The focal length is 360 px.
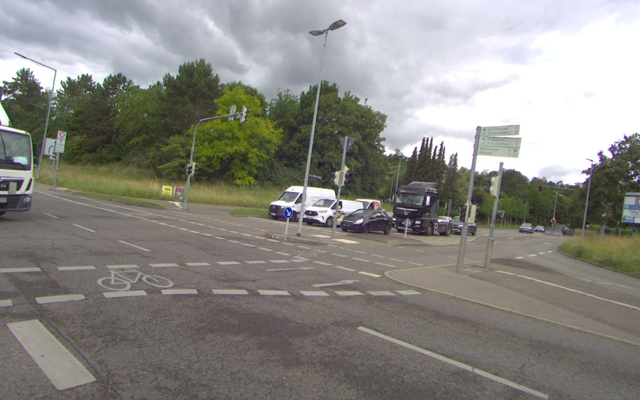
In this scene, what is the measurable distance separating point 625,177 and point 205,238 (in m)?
43.8

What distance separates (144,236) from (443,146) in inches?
2999

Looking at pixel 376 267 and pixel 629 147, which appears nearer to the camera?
pixel 376 267

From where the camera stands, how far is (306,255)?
10.3 metres

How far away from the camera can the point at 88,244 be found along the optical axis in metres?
7.95

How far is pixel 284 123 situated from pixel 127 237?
45.8 metres

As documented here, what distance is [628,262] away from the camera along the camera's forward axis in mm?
17203

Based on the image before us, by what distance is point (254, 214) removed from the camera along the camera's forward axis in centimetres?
2673

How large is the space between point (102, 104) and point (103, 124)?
9.36 ft

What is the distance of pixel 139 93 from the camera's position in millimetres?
50313

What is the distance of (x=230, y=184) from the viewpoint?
4350cm

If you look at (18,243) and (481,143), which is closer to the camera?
(18,243)

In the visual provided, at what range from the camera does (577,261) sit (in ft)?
64.5

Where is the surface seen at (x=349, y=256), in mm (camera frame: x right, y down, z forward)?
(899, 1668, 11161)

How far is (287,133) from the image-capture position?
53889mm

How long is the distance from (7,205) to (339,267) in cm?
929

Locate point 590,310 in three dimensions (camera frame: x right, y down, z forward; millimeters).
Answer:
(5397, 2122, 7327)

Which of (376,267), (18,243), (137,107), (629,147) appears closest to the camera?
(18,243)

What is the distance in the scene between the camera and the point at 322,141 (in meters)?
49.7

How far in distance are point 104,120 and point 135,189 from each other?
32.4m

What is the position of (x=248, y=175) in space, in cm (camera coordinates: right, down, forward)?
(-849, -274, 4290)

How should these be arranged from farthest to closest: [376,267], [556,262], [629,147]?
[629,147], [556,262], [376,267]

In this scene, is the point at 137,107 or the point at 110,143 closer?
the point at 137,107
